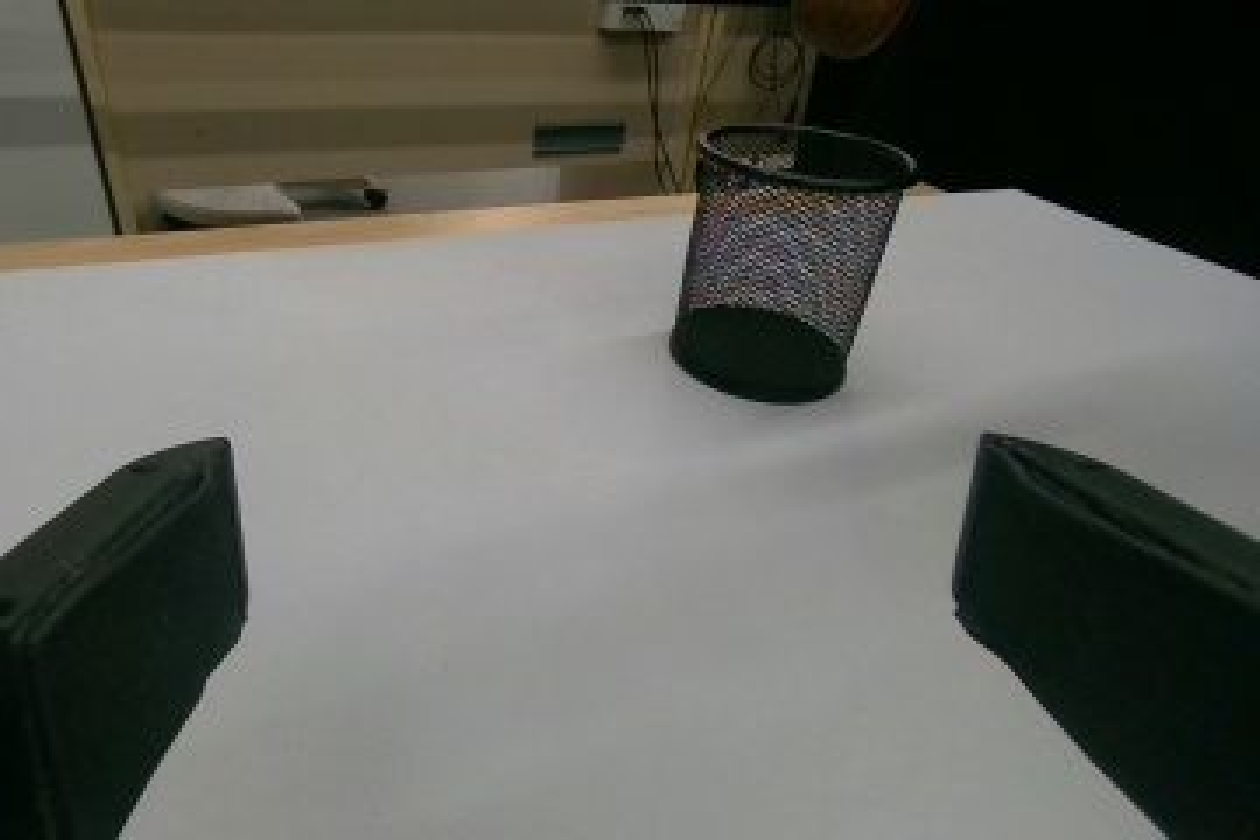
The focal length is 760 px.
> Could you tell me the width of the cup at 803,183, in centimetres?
Maybe 7.6 cm.
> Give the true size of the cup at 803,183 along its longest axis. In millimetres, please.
It's about 124 mm long.
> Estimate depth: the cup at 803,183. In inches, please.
Somewhere near 11.2 in.
